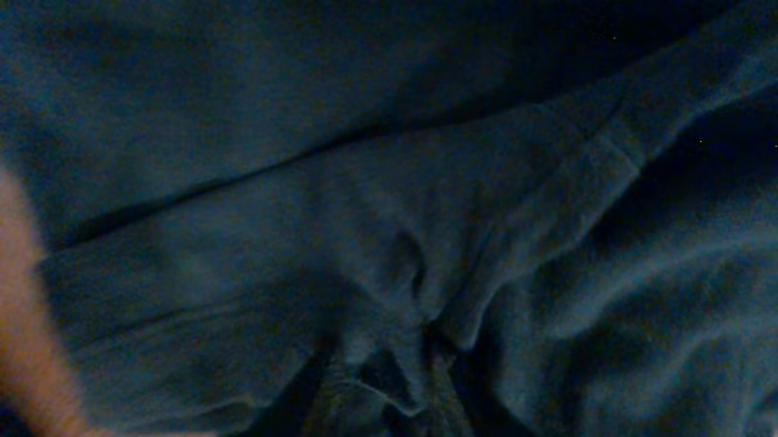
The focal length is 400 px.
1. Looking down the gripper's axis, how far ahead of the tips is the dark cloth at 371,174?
Approximately 1.9cm.
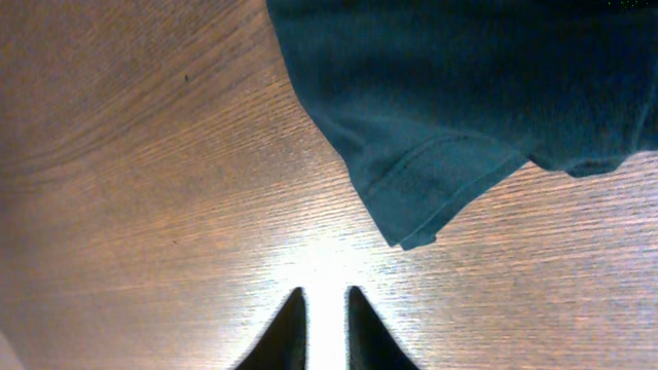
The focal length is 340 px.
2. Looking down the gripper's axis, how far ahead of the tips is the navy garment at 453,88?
Approximately 5.1cm.
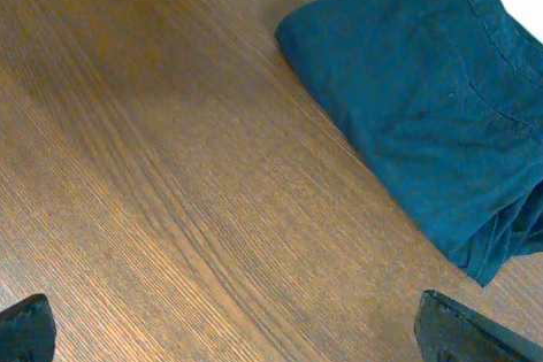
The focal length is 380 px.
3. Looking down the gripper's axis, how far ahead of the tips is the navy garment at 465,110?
Approximately 24.4cm.
